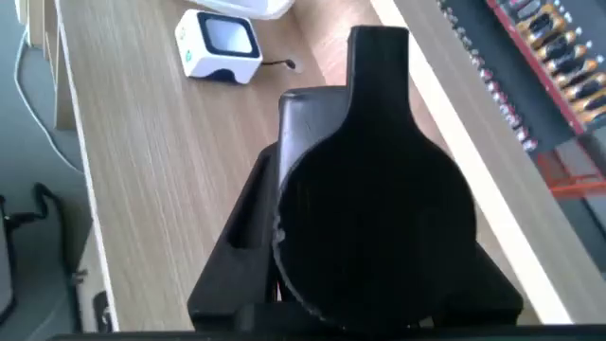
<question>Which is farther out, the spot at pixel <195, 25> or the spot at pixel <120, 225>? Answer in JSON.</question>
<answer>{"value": "spot at pixel <195, 25>"}</answer>
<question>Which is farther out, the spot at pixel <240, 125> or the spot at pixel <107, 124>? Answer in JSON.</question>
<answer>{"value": "spot at pixel <240, 125>"}</answer>
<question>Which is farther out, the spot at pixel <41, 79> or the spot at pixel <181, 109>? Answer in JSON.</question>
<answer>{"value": "spot at pixel <41, 79>"}</answer>
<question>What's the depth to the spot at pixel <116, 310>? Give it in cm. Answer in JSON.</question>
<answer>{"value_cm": 29.8}</answer>
